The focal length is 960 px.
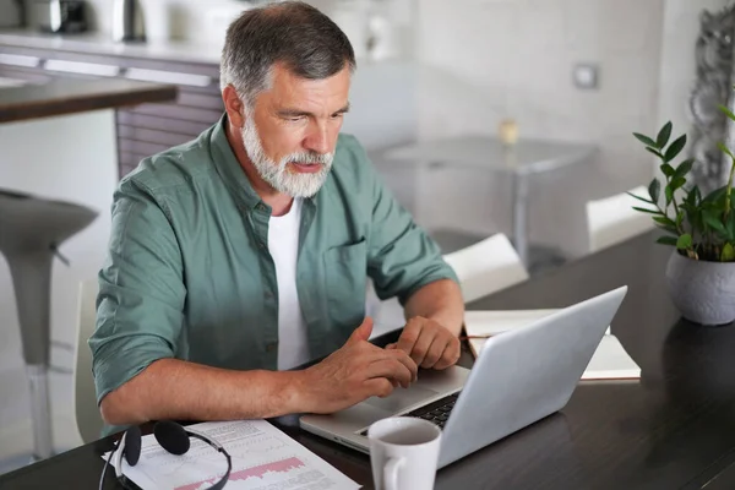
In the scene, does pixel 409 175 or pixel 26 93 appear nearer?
pixel 26 93

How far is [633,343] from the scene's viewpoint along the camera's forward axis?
5.28 ft

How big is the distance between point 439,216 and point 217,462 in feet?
10.5

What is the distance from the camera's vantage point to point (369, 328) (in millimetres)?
1386

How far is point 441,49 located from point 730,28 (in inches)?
50.9

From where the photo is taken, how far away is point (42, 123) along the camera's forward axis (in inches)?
114

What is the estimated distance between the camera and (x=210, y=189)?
1.63m

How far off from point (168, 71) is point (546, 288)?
2.44m

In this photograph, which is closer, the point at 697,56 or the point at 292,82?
the point at 292,82

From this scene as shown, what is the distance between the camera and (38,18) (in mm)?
5363

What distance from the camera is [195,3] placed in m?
4.65

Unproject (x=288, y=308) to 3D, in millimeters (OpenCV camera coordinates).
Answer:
(-142, 114, 1732)

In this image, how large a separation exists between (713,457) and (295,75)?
826 millimetres

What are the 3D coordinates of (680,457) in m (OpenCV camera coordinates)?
(0.40, 0.27, 1.22)

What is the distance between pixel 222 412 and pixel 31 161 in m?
1.83

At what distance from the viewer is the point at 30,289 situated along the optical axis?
2.59 m

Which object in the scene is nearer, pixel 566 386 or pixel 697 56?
pixel 566 386

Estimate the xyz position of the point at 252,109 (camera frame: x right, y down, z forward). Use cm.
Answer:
(-19, -22, 158)

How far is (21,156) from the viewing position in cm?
283

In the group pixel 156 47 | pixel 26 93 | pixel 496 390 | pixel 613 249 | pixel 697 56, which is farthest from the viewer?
pixel 156 47

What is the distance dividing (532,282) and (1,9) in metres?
4.34

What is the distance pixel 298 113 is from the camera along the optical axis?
154 cm

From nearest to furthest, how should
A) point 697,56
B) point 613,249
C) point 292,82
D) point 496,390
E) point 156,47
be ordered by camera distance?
point 496,390
point 292,82
point 613,249
point 697,56
point 156,47
